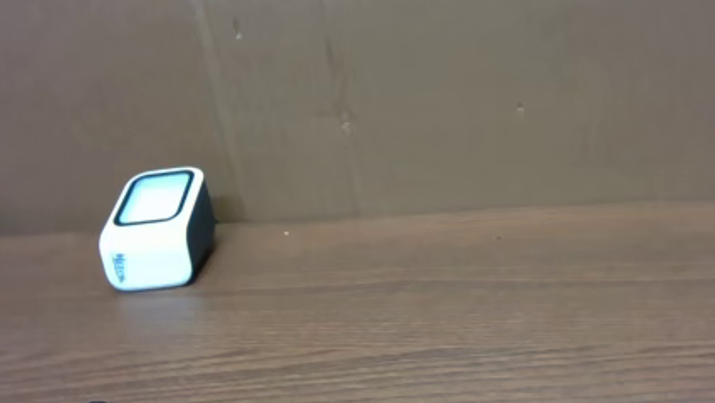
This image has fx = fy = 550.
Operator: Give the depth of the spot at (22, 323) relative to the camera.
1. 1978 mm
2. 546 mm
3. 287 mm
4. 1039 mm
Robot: 2
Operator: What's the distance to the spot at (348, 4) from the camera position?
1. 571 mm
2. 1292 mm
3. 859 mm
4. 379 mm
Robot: 1
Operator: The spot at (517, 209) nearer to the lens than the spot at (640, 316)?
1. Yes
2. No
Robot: 2
